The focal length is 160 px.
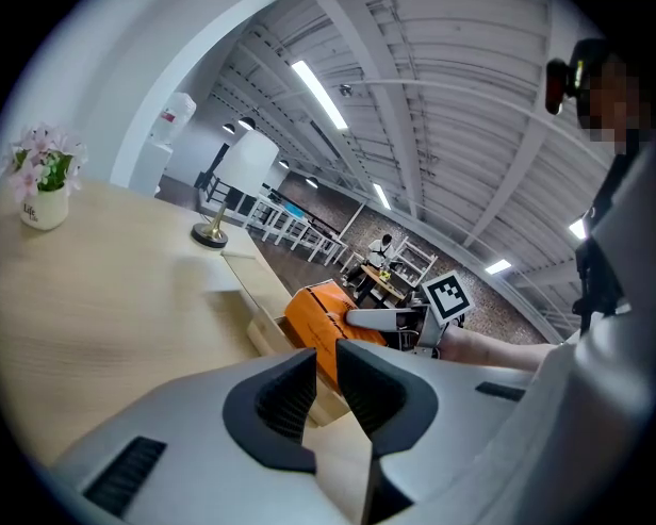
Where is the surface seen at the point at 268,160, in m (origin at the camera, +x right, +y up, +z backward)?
(-0.181, 0.314, -0.430)

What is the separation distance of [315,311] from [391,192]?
4868 millimetres

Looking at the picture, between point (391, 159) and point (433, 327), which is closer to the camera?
point (433, 327)

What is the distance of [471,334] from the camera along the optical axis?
0.639 feet

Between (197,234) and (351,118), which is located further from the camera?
(351,118)

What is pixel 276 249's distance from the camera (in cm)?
314.6

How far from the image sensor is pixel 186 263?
1.076ft

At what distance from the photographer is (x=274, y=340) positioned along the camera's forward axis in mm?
256

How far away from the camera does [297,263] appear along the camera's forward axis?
3228mm

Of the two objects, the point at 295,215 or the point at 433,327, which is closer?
the point at 433,327

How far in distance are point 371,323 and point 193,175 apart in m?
5.984

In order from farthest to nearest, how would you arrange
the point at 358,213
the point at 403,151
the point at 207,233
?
the point at 358,213, the point at 403,151, the point at 207,233

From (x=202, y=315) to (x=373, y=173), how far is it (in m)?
5.001

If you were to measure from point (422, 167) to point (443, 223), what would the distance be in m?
2.011

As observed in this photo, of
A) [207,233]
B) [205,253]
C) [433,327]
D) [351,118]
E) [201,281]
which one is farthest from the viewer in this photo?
[351,118]

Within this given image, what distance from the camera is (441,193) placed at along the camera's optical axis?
114.65 inches

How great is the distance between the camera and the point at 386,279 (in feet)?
9.556

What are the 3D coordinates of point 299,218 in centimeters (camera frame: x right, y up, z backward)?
(-58.4, 90.7, -324.8)

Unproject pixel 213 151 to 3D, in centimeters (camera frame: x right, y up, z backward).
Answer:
(-344.5, 333.8, -367.8)

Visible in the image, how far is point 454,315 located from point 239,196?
383.9cm

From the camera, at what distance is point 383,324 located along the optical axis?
21.4 centimetres

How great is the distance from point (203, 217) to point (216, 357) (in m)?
0.611

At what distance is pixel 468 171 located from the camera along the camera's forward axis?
6.128 ft
